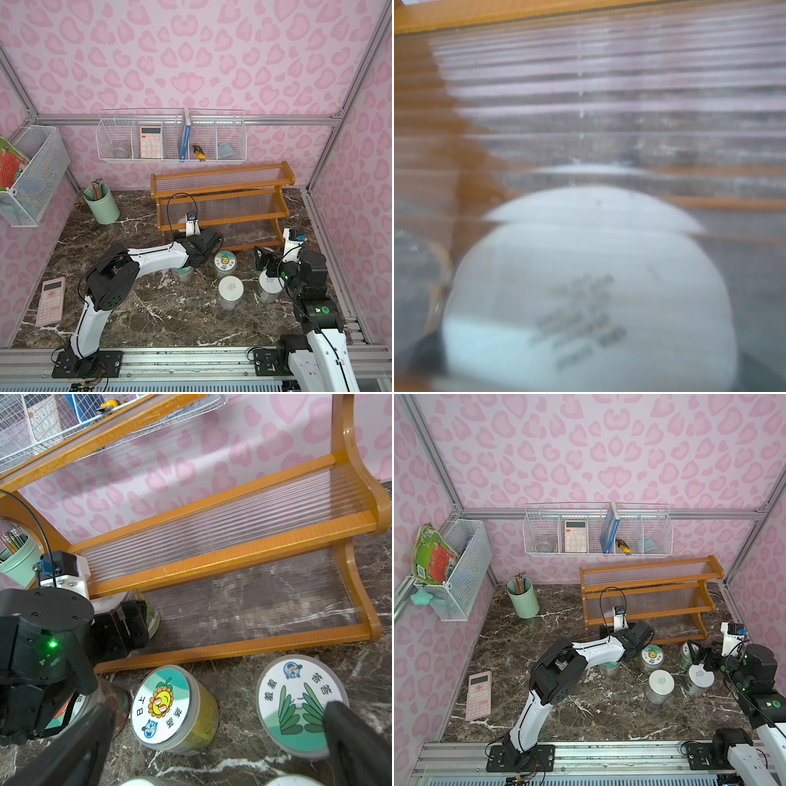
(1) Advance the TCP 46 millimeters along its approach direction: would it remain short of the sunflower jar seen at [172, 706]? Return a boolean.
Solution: True
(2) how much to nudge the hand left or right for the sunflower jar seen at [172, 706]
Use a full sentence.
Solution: The horizontal offset in the image from the tool tip to the sunflower jar seen at [172, 706] is 51 millimeters to the left.
